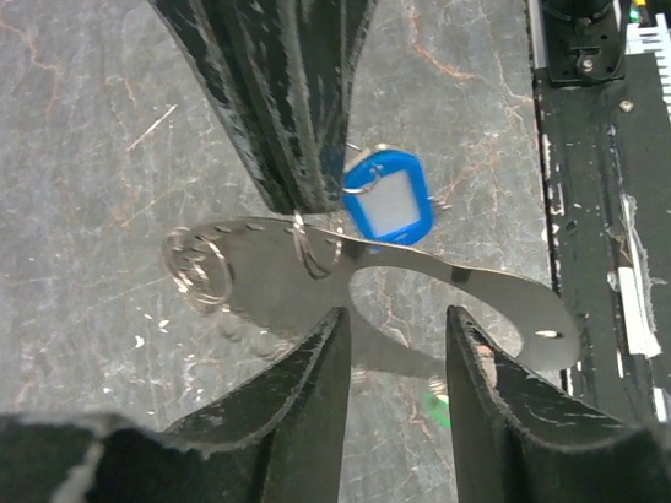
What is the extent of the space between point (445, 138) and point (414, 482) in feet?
0.976

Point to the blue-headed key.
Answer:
[387, 198]

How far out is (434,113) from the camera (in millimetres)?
500

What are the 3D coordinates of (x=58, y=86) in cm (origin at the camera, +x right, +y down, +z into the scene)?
(-30.9, -18.6, 63.8)

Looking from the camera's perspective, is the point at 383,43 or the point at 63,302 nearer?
the point at 63,302

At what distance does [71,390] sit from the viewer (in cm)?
47.6

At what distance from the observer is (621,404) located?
0.358 metres

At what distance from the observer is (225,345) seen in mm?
457

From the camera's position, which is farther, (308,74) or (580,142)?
(580,142)

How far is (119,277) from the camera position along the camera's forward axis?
511 mm

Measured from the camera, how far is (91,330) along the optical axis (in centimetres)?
49.5

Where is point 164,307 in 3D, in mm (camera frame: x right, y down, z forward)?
(-147, 49, 486)

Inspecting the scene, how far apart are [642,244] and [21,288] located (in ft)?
1.819

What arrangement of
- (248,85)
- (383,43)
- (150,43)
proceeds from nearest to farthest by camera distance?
(248,85)
(383,43)
(150,43)

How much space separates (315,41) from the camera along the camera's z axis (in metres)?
0.088

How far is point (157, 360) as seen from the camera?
467mm

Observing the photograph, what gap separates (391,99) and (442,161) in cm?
8.8
